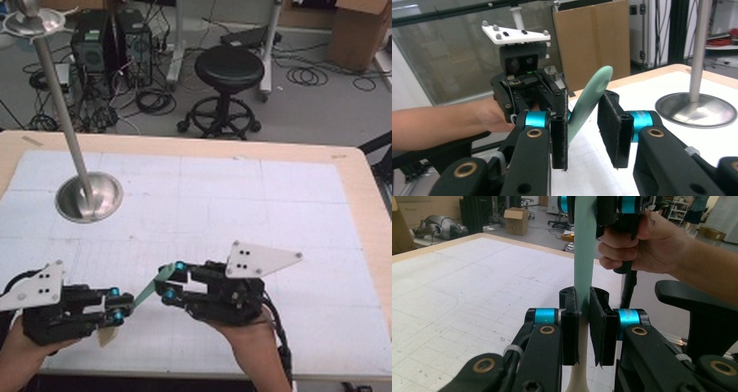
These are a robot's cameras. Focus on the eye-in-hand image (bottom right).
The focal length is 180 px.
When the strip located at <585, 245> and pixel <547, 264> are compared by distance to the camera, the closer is the strip located at <585, 245>.
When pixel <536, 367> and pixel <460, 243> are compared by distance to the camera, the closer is pixel <536, 367>.
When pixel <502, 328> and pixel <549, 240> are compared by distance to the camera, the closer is pixel <502, 328>.
